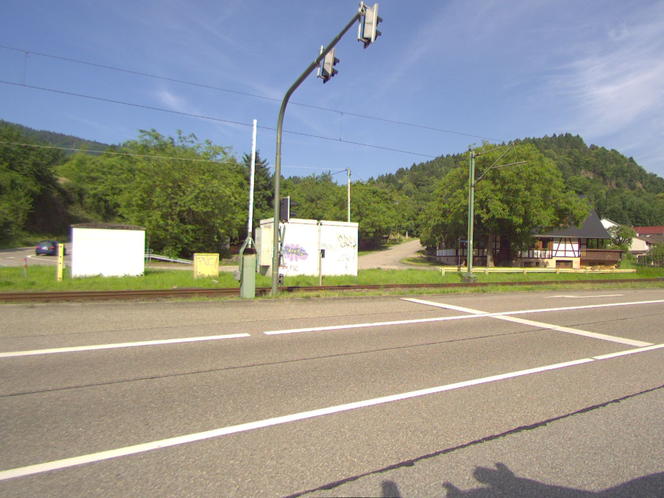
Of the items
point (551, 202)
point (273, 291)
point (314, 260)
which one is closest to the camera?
point (273, 291)

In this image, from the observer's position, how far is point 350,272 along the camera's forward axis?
22.8 metres

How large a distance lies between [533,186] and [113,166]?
1449 inches

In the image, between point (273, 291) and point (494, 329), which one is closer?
point (494, 329)

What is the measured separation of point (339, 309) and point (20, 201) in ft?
236

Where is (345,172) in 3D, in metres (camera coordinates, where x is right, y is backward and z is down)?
(1.05, -30.97, -5.56)

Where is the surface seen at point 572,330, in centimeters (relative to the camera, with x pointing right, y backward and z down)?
(465, -759, 153)

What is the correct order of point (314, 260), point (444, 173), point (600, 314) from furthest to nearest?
point (444, 173) > point (314, 260) > point (600, 314)

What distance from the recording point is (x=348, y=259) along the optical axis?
23.4 metres

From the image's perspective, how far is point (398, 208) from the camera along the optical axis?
255 feet

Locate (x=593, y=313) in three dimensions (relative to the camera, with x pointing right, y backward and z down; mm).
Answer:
(6450, -9623, 1540)

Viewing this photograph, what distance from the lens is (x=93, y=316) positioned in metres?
8.34

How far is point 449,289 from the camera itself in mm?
14323

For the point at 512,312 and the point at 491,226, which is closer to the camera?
the point at 512,312

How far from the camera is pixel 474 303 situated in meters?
11.3

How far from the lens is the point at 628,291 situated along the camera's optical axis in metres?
16.2

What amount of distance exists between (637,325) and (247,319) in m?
8.04

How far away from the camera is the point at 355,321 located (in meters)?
8.19

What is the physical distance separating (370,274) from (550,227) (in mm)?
29587

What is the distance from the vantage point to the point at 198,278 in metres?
17.8

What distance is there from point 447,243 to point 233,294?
41.4 metres

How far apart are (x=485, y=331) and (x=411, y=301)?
3957 mm

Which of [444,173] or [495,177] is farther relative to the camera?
[444,173]
